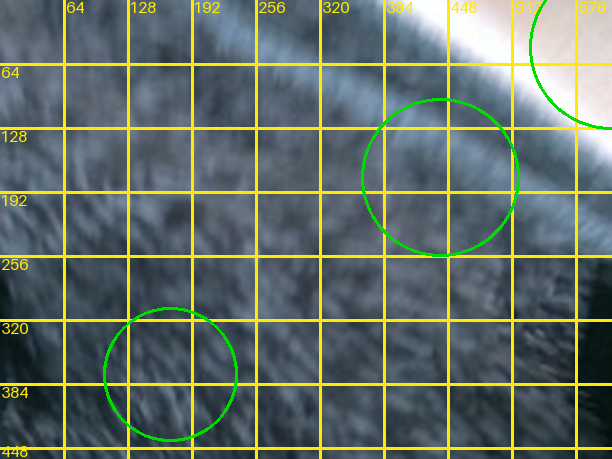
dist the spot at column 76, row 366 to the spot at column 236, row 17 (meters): 0.068
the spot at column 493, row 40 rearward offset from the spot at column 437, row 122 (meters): 0.038
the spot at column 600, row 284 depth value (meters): 0.092
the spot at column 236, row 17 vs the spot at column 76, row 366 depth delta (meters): 0.039
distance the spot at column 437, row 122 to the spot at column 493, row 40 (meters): 0.046
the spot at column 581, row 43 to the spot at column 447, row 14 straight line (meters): 0.026
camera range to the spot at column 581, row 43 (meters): 0.143
